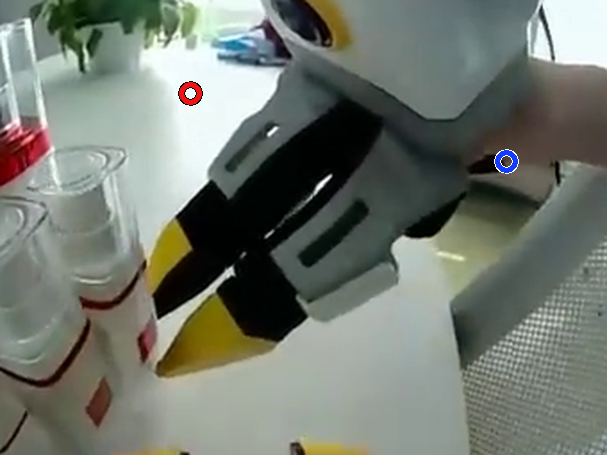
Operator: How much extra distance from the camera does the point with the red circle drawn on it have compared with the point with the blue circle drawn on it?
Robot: Depth difference is 487 millimetres.
